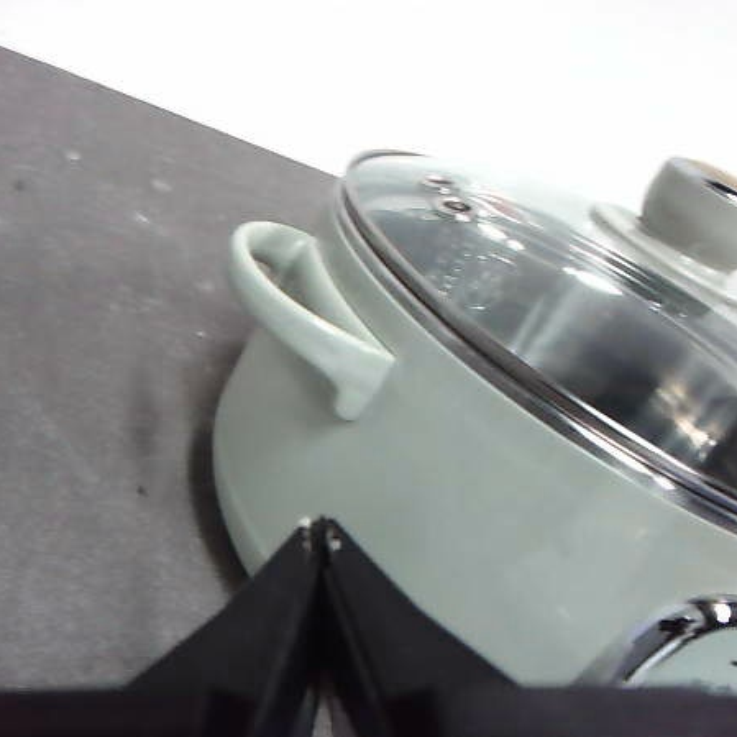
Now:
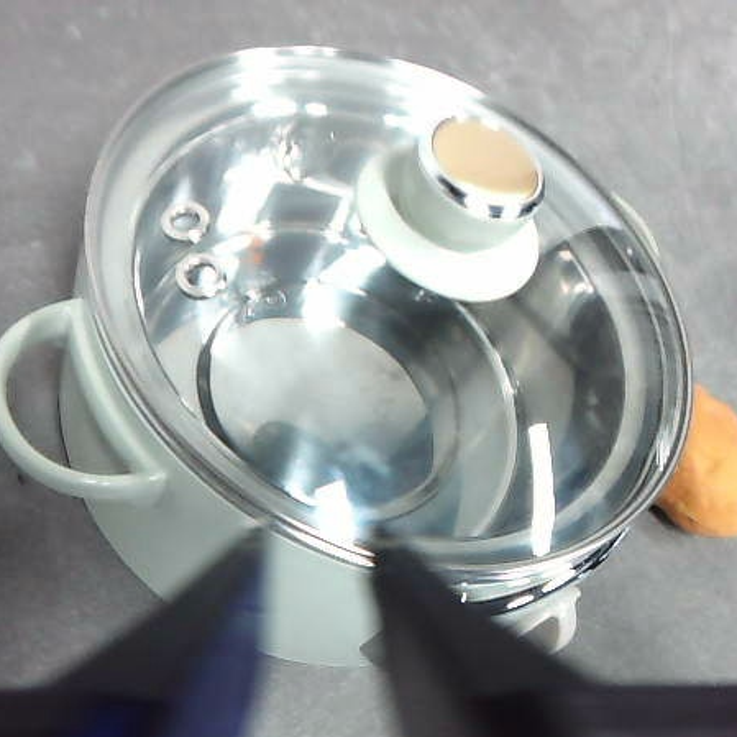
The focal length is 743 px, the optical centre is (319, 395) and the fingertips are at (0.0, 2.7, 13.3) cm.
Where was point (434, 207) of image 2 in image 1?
[694, 202]
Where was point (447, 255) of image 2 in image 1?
[691, 263]
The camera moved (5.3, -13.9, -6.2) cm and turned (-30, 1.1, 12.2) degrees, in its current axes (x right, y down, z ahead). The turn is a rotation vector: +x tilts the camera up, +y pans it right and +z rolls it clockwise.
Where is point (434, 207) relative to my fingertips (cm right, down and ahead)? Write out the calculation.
Same point in image 1: (694, 202)
Lens distortion: small
Without the rotation = (694, 202) rotated by (30, -1.1, -12.2) degrees = (701, -450)
Shift in y = -450 - 207 = -657 px
Pixels from centre = -450 - 395 = -845 px
Depth = (focal length × move down - pixels from centre × move ahead) / shift = (743 × (-13.9) - (-845) × (-6.2)) / (-657) = (-10327.7 - 5239) / (-657) = -15566.7 / (-657) = 23.7 cm
Right of the camera = (x - centre x) × depth / focal length = (434 - 319) × 23.7 / 743 = 3.7 cm
Down from the camera = (y - centre y) × depth / focal length = (207 - 395) × 23.7 / 743 = -6.0 cm
From the fingertips = (right, down, depth) - fingertips = (3.7, -6.0, 23.7) - (0.0, 2.7, 13.3) = (3.7, -8.7, 10.4) cm
Between the fingers? no
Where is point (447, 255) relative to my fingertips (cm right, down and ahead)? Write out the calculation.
Same point in image 1: (691, 263)
Lens distortion: small
Without the rotation = (691, 263) rotated by (30, -1.1, -12.2) degrees = (693, -336)
Shift in y = -336 - 255 = -591 px
Pixels from centre = -336 - 395 = -731 px
Depth = (focal length × move down - pixels from centre × move ahead) / shift = (743 × (-13.9) - (-731) × (-6.2)) / (-591) = (-10327.7 - 4532.2) / (-591) = -14859.9 / (-591) = 25.1 cm
Right of the camera = (x - centre x) × depth / focal length = (447 - 319) × 25.1 / 743 = 4.3 cm
Down from the camera = (y - centre y) × depth / focal length = (255 - 395) × 25.1 / 743 = -4.7 cm
From the fingertips = (right, down, depth) - fingertips = (4.3, -4.7, 25.1) - (0.0, 2.7, 13.3) = (4.3, -7.4, 11.8) cm
Between the fingers? no
